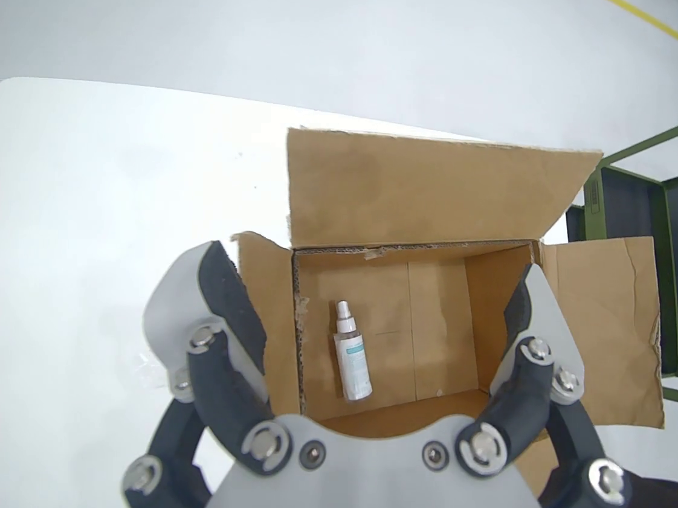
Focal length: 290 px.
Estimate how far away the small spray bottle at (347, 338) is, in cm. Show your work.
Real span ≈ 13.5 cm
Opposite edges: (341, 301), (359, 399)
Span in pixels = √((359 − 341)² + (399 − 301)²) = 100 px
Distance from the camera = focal length × real span / span in pixels = 290 × 13.5 / 100 = 39.1 cm
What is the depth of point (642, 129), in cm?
173.8
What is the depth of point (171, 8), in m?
0.98
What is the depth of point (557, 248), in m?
0.36
